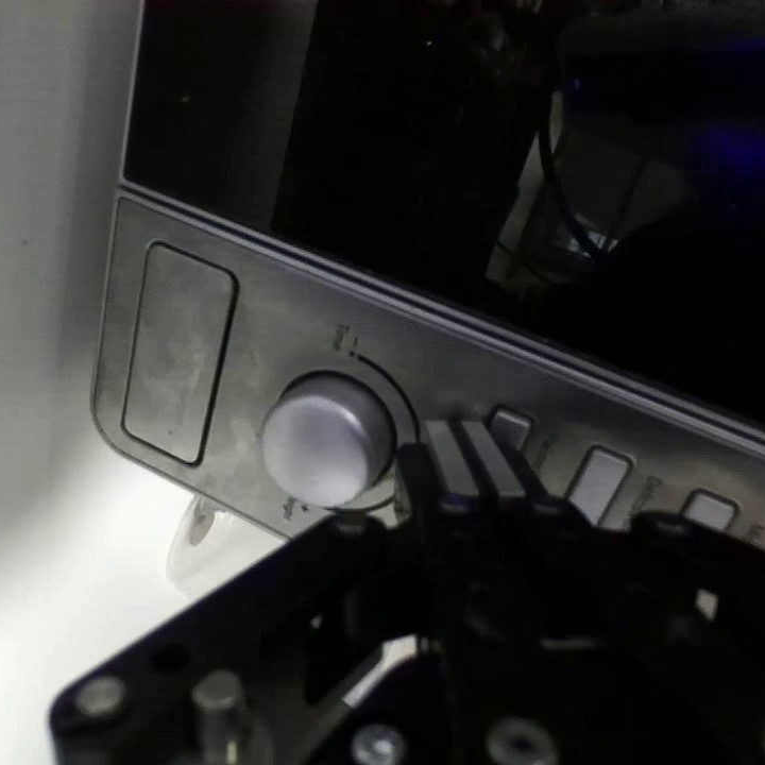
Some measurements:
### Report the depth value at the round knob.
The camera is separated from the round knob by 18.5 cm.

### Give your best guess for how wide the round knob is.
The round knob has a width of 3.1 cm.

